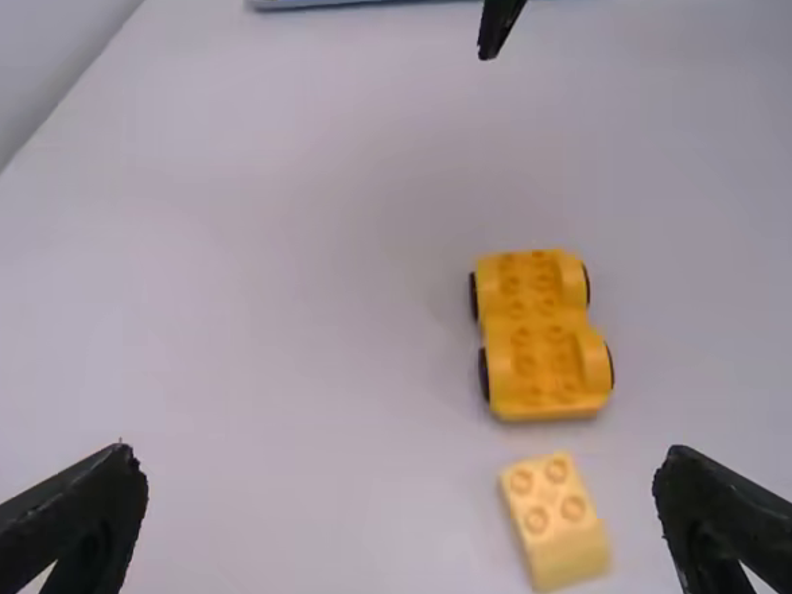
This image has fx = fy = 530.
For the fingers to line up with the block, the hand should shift 6.4 centimeters to the right.
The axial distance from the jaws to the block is 7.7 centimeters.
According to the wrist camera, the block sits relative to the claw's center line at 10.5 centimeters down.
